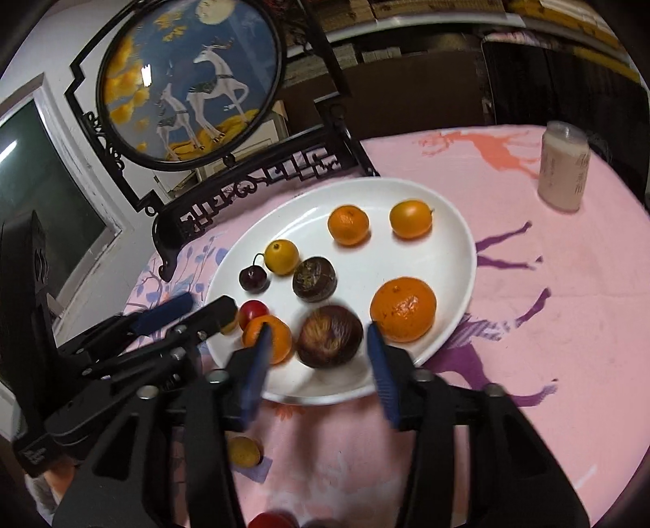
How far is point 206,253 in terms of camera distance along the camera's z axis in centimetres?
36.3

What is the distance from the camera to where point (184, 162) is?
0.32 metres

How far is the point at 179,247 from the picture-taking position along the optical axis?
42.2 centimetres

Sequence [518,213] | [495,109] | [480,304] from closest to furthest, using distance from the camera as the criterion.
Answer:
[480,304] → [518,213] → [495,109]

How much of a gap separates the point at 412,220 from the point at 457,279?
73mm

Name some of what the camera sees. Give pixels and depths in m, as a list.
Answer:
- plate (459, 243): 0.180 m
- freed brown fruit (329, 341): 0.134 m

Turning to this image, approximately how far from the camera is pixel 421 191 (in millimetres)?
232

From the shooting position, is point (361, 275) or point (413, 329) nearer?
point (413, 329)

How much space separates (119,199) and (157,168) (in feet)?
3.19

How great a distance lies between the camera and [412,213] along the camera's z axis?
0.21 m

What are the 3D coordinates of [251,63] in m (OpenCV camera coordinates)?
(-0.096, -0.275, 0.247)

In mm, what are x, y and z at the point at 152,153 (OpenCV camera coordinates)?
(-262, -173, 294)

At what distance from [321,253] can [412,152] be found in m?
0.24

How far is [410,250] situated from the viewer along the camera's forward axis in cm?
22.2

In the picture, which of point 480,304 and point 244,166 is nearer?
point 480,304

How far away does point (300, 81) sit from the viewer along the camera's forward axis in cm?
84.9

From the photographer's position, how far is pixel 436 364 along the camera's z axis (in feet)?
0.49

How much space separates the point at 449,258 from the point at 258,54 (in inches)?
13.48
